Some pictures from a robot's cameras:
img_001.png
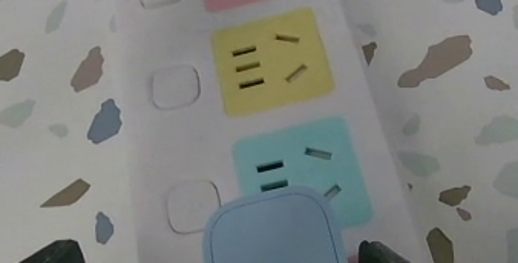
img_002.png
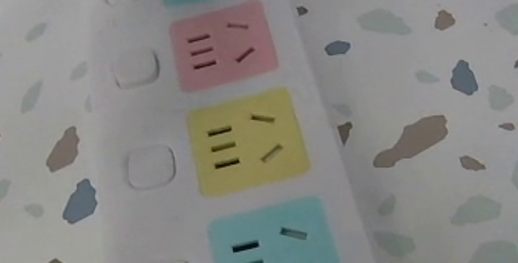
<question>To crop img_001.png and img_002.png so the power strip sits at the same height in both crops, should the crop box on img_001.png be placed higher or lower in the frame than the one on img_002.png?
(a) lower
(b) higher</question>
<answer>b</answer>
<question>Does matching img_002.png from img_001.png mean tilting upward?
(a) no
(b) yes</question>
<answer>b</answer>
